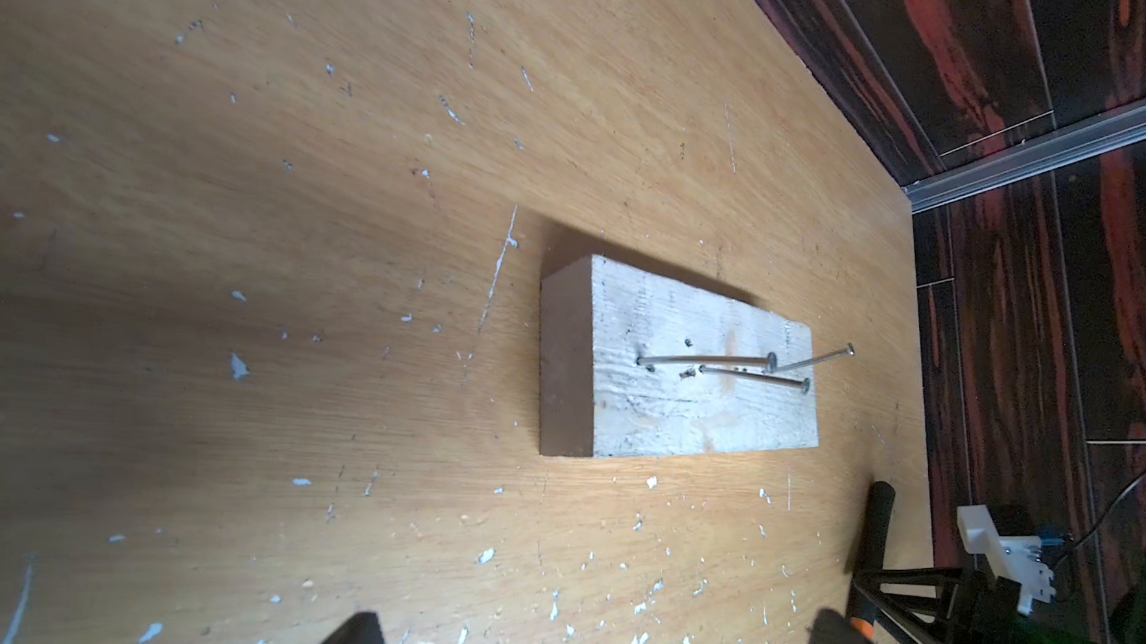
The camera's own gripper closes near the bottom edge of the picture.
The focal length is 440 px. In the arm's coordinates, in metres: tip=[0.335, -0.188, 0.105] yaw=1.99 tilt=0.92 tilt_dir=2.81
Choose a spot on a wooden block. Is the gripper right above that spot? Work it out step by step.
Wooden block: pixel (616, 313)
Spot straight below the gripper: (422, 556)
Gap right in the image: about 0.062 m
Gap up in the image: about 0.091 m
Image right, in the arm's axes = (cos(yaw), sin(yaw)) = (cos(1.99), sin(1.99)) = (-0.407, 0.913)
Image up, in the arm's axes = (-sin(yaw), cos(yaw)) = (-0.913, -0.407)
Move = gap right * image right + gap up * image up = 0.062 * (-0.407, 0.913) + 0.091 * (-0.913, -0.407) = (-0.108, 0.020) m
Target = tip + move = (0.335, -0.188) + (-0.108, 0.020) = (0.227, -0.168) m
Length of the move = sqrt((-0.108)^2 + 0.020^2) = 0.110 m
Lined up (within 0.02 m)? 0.110 >= 0.02, so no
